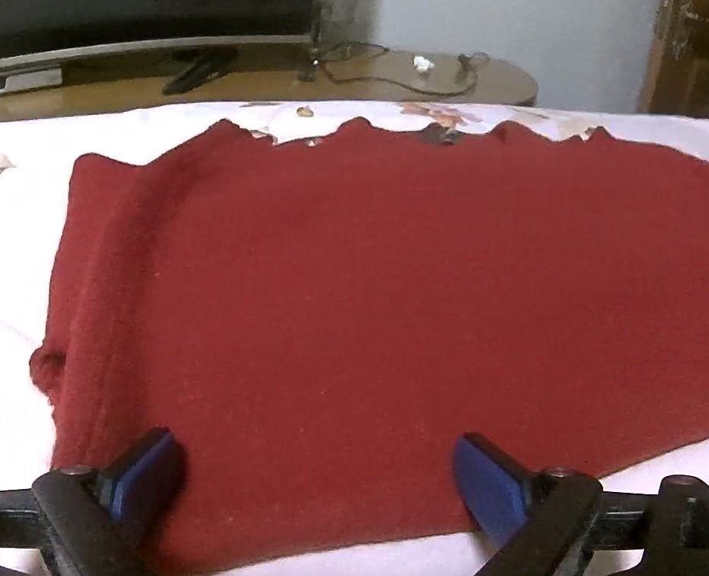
The surface at (137, 511) further away than the surface at (620, 288)? Answer: no
The surface at (694, 45) further away than the surface at (611, 373)? Answer: yes
The surface at (640, 348) further away than the surface at (83, 223)? Answer: no
Does the surface at (663, 329) sit beyond the 44cm mark from the camera? Answer: no
How far off is the surface at (137, 511) from the surface at (611, 373)? [cm] Round it. Answer: 15cm
